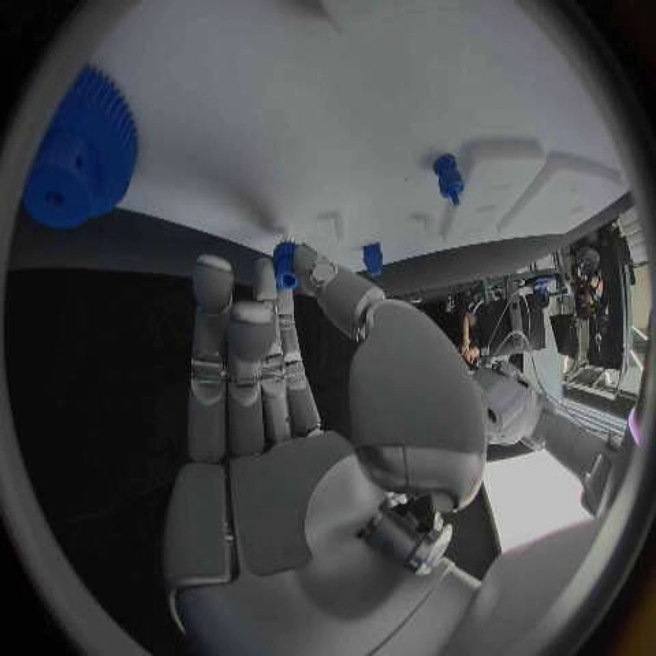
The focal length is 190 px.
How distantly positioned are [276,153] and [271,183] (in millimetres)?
19

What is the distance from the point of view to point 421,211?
4.74 inches

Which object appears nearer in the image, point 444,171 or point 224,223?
point 444,171

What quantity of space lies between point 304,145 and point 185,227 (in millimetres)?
103

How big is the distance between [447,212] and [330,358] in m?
1.03

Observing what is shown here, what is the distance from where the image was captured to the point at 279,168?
7.5 cm

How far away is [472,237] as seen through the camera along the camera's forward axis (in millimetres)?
156

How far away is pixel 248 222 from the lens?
113mm

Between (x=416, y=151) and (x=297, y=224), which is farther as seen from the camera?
(x=297, y=224)

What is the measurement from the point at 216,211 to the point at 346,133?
0.269ft

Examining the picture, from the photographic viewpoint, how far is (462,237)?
158 mm

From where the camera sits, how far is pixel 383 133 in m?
0.06

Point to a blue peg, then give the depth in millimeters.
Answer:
(447,176), 70 millimeters

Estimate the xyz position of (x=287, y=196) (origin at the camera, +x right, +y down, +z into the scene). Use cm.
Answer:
(-2.1, -6.2, 9.6)

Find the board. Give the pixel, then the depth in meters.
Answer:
(342, 123), 0.056 meters

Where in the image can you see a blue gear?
(79, 149)

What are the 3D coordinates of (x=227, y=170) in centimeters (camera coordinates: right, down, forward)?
(-4.5, -5.9, 6.8)

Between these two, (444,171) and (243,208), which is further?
(243,208)

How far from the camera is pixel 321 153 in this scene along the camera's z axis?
0.07 meters

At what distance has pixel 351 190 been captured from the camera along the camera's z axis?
0.10 meters
